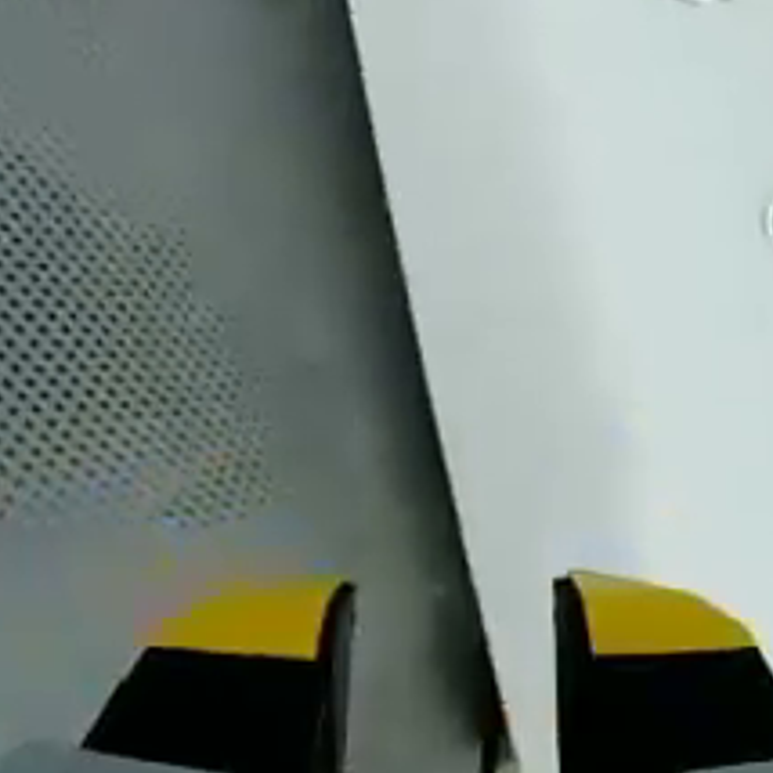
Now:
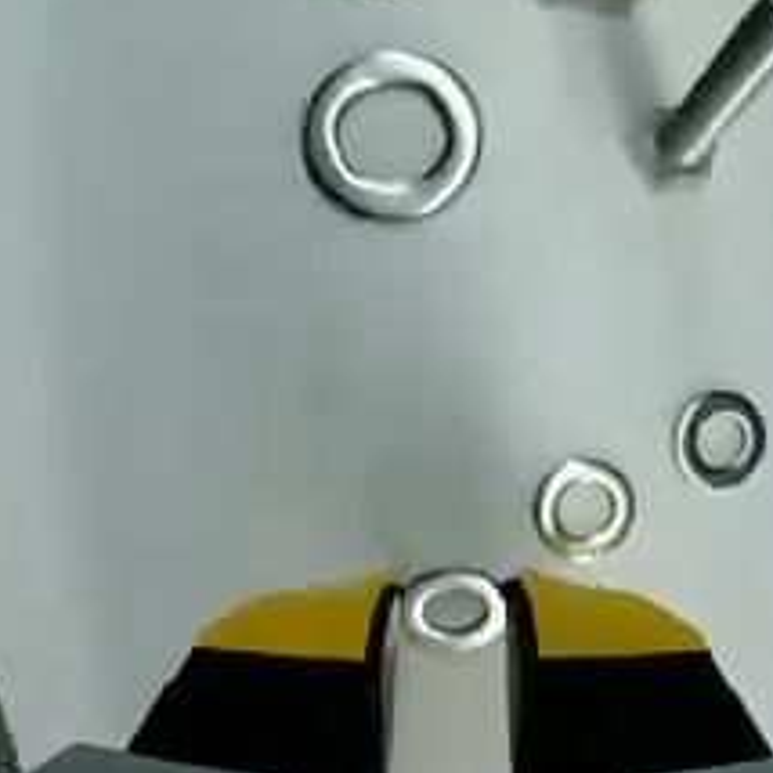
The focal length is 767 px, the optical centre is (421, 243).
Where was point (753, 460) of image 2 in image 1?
out of view
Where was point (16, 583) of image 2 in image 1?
[459, 259]
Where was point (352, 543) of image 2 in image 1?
[705, 198]
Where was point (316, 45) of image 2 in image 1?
out of view
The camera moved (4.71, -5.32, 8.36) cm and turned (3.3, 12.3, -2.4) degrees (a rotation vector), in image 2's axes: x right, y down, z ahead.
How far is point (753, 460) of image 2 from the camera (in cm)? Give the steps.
In image 1: out of view, so can't triangulate
Depth ≈ 13.5 cm
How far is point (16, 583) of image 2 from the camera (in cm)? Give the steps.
In image 1: (459, 259)
Lens distortion: too large to triangulate
Depth ≈ 13.0 cm
